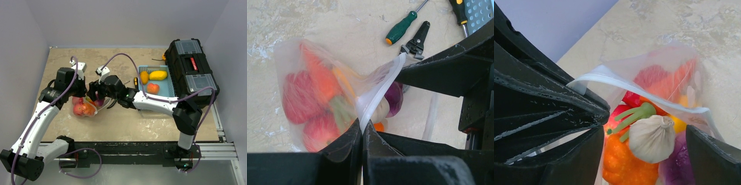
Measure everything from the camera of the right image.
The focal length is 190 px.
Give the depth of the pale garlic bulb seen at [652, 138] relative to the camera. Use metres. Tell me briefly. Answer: Along the camera's viewing axis, the pale garlic bulb seen at [652, 138] is 0.174 meters out.
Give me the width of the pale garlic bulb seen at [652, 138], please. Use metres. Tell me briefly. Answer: The pale garlic bulb seen at [652, 138] is approximately 0.043 meters in width.
